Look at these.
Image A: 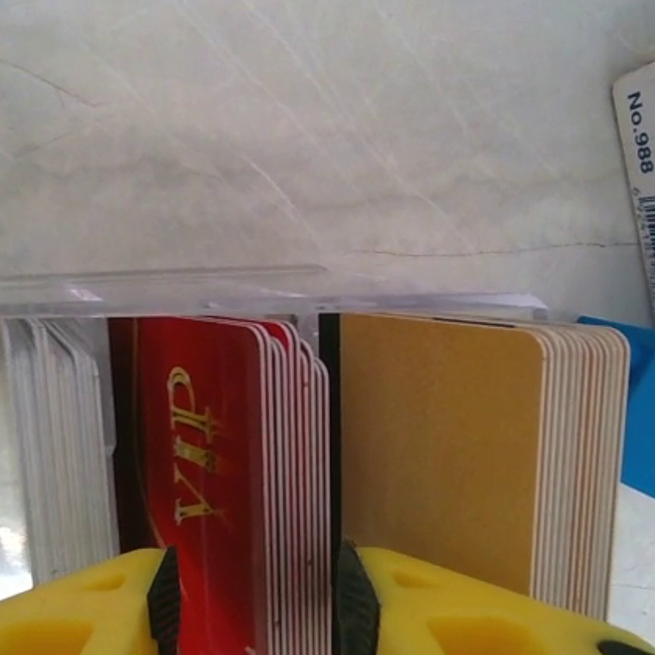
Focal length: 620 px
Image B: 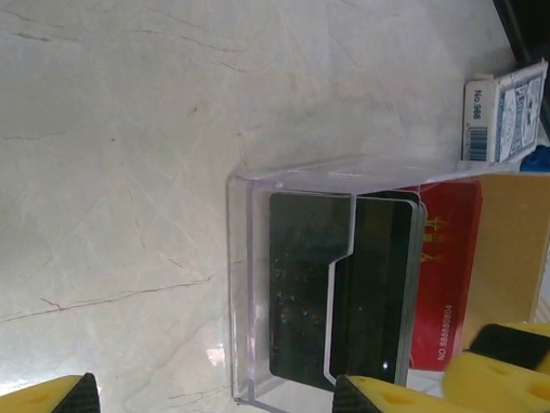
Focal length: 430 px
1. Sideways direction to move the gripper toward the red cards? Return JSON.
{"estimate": "right"}
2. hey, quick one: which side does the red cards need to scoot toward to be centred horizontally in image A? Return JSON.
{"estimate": "right"}
